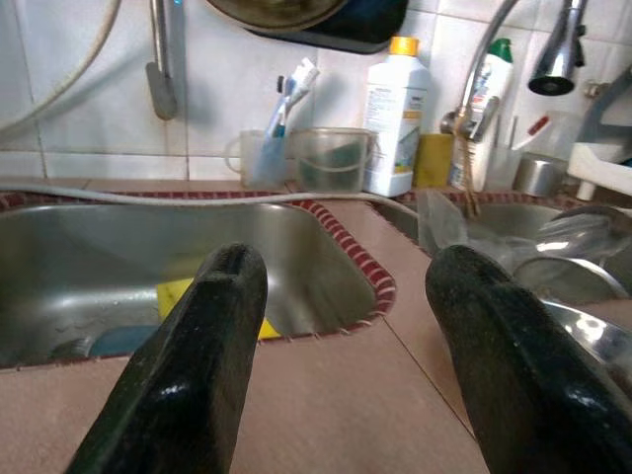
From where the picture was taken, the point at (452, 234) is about sixty-three centimetres away.
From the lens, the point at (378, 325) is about twenty-nine centimetres away.
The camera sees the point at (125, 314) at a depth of fifty-two centimetres.
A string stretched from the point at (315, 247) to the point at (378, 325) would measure twenty-three centimetres.
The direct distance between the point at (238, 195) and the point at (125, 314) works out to twenty-two centimetres.
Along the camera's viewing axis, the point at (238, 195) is fifty-seven centimetres out.
